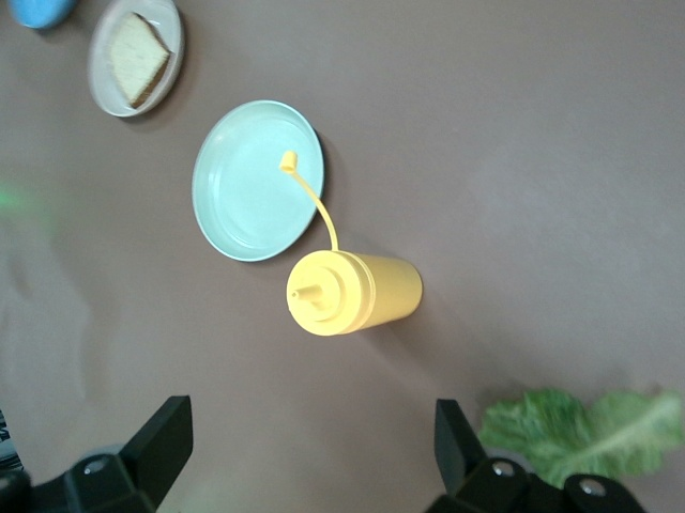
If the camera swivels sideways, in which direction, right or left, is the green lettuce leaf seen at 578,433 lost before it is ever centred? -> left
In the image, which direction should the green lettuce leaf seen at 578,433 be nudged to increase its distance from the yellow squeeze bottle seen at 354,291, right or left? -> right
